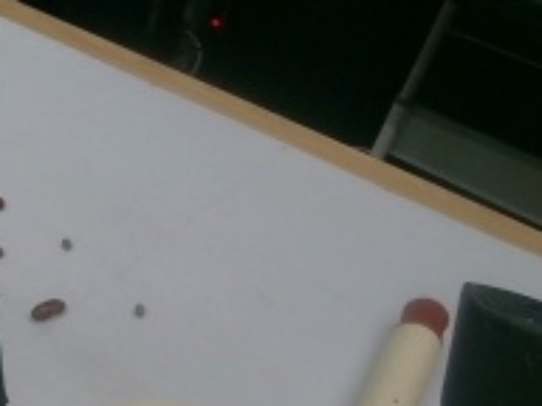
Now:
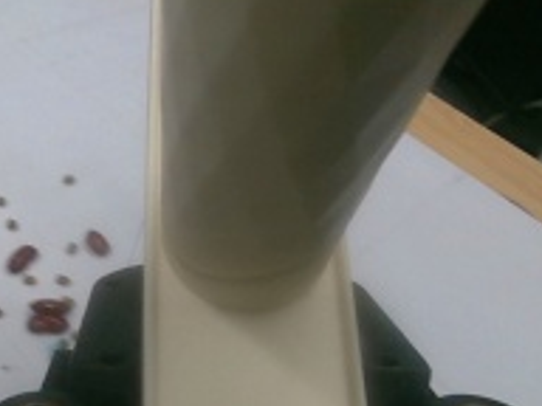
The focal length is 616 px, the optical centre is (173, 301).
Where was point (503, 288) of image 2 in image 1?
[333, 214]
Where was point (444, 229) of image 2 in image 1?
[280, 180]
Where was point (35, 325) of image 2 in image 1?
out of view
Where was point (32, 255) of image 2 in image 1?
out of view
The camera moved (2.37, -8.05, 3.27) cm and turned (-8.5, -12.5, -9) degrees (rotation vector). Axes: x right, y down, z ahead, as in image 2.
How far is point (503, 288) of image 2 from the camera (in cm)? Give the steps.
Same point in image 1: (333, 214)
Lens distortion: small
With the camera's turn undone = (333, 214) rotated by (8.5, 12.5, 9) degrees = (517, 147)
Shift in y = 147 - 288 = -141 px
Pixels from centre = 147 - 301 = -154 px
Depth = (focal length · move down - pixels from centre · move ahead) / shift = (616 · (-8.05) - (-154) · 3.27) / (-141) = (-4958.8 - (-503.58)) / (-141) = -4455.22 / (-141) = 31.6 cm
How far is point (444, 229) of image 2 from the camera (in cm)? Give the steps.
Same point in image 1: (280, 180)
Lens distortion: small
With the camera's turn undone = (280, 180) rotated by (8.5, 12.5, 9) degrees = (462, 101)
Shift in y = 101 - 229 = -128 px
Pixels from centre = 101 - 301 = -200 px
Depth = (focal length · move down - pixels from centre · move ahead) / shift = (616 · (-8.05) - (-200) · 3.27) / (-128) = (-4958.8 - (-654)) / (-128) = -4304.8 / (-128) = 33.6 cm
